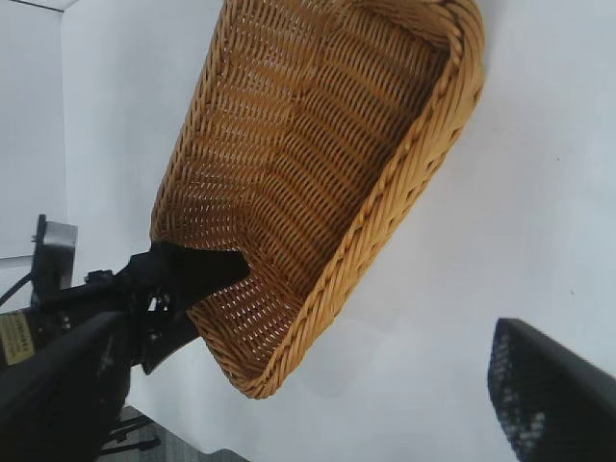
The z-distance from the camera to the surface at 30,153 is 69.3 cm.
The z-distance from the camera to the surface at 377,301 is 35.0 cm.
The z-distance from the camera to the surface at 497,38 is 28.2 cm.
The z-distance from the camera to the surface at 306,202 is 39.4 cm.
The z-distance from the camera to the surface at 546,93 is 26.7 cm.
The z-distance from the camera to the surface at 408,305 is 33.4 cm.
